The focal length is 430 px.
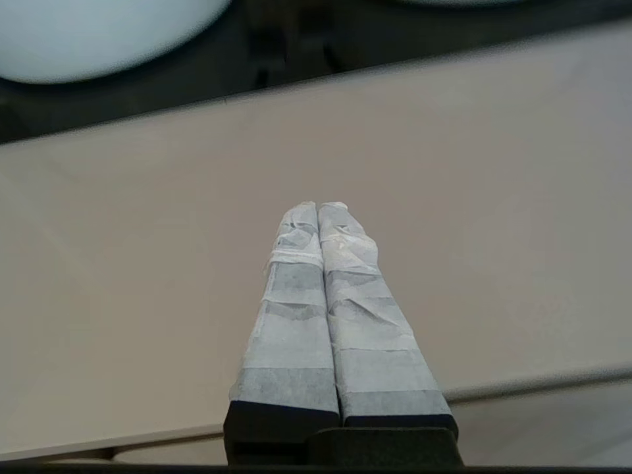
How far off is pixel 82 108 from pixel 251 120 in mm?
177

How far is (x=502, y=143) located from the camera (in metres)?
0.306

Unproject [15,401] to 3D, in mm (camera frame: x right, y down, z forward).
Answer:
(-173, 95, 230)

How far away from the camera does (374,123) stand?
331 millimetres

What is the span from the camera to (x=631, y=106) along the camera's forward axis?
312mm

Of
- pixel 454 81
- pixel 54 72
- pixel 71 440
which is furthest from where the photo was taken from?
pixel 54 72

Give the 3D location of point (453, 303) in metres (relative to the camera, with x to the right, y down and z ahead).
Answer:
(0.074, 0.037, 0.240)

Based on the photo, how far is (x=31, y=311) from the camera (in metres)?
0.265

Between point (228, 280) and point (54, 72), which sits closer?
point (228, 280)

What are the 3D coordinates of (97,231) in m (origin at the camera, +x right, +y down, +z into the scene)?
(-0.159, -0.004, 0.298)

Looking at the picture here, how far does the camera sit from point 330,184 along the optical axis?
0.300 m

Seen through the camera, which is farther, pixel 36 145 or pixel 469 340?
pixel 36 145

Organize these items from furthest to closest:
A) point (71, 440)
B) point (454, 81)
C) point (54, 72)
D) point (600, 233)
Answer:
1. point (54, 72)
2. point (454, 81)
3. point (600, 233)
4. point (71, 440)

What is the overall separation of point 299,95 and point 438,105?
11.1 centimetres

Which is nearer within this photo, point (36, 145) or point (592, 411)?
point (592, 411)

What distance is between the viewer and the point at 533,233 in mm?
262

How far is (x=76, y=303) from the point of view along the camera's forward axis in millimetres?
264

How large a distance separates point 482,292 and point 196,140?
239 mm

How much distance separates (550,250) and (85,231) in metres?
0.304

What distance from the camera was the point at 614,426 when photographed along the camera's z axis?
0.221 metres

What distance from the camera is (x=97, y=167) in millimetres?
338

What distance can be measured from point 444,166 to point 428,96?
0.248ft

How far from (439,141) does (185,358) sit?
0.225 meters
